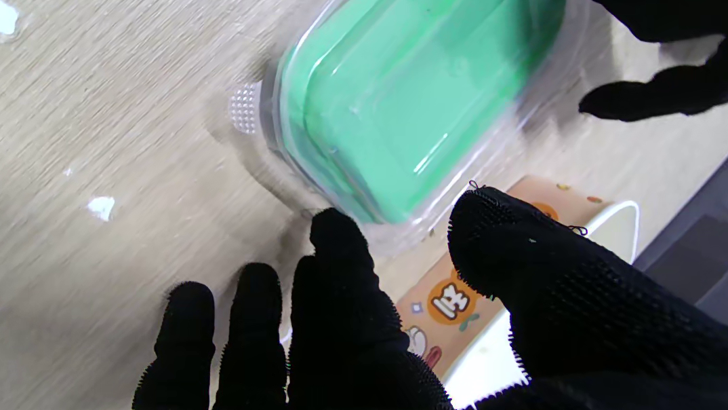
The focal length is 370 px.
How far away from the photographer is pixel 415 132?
173 mm

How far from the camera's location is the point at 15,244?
0.348ft

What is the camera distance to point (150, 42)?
0.102 m

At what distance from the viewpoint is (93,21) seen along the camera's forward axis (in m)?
0.093

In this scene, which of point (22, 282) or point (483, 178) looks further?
point (483, 178)

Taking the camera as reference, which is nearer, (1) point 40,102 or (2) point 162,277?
(1) point 40,102

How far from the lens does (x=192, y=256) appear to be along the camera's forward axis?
141mm

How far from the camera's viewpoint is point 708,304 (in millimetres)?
413

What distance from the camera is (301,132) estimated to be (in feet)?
0.460

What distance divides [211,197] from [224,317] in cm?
6.2

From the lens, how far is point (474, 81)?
0.585 feet

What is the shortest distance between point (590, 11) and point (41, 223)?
0.267 m

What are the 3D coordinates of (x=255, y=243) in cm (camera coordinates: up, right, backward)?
(-1.6, -4.6, -15.5)

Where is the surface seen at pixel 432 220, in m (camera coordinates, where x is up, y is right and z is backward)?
(-0.009, 0.038, -0.214)

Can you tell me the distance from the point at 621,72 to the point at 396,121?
0.627ft

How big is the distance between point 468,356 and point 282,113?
15.3cm

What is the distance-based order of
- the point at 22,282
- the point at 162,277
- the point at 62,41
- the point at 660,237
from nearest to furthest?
the point at 62,41 → the point at 22,282 → the point at 162,277 → the point at 660,237

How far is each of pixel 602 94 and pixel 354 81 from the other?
0.442 feet

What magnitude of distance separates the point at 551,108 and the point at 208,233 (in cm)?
20.6

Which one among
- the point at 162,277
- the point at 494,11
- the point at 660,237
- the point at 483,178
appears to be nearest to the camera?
the point at 162,277

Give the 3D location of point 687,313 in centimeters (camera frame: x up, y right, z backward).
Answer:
(-1.5, 4.6, -5.6)

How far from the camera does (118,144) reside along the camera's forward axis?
11.0 centimetres

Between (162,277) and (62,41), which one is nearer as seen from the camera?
(62,41)
